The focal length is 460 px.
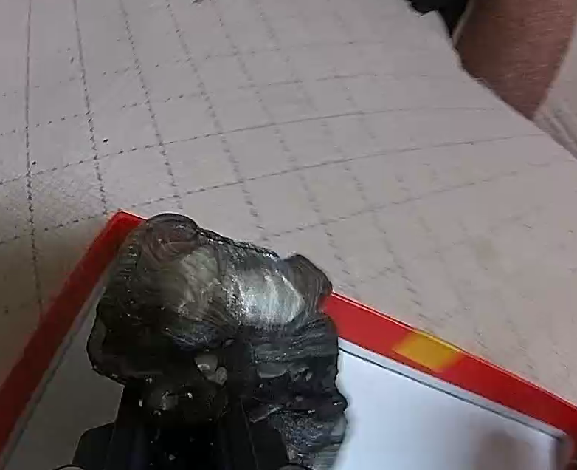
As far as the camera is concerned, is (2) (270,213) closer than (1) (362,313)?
No

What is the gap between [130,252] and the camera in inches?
4.54

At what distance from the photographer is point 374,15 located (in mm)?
386

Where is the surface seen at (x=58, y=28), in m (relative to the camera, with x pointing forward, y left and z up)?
(0.262, 0.150, 0.148)

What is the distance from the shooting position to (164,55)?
0.270 meters

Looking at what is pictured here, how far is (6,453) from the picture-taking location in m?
0.115

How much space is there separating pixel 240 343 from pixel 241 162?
14.3 cm

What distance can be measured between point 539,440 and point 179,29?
0.337 m

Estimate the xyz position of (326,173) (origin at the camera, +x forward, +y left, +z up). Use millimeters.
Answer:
(253, -22, 34)

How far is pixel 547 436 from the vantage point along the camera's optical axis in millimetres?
199

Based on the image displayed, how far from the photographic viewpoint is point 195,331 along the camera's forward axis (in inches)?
4.15

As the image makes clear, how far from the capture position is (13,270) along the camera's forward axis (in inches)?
6.38

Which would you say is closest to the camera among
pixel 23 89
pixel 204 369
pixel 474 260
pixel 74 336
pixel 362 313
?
pixel 204 369

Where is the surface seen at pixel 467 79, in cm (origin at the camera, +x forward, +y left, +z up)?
(41.3, -18.5, 15.4)

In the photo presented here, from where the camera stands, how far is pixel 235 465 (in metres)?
0.080

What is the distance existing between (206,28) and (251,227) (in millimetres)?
171

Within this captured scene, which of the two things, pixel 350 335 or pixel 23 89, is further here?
pixel 23 89

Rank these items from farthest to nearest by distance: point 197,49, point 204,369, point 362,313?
point 197,49 > point 362,313 > point 204,369

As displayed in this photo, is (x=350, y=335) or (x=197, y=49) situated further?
(x=197, y=49)

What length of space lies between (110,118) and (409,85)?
233 millimetres

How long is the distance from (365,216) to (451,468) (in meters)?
0.135

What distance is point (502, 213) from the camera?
0.977 ft

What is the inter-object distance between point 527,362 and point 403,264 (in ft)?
0.320
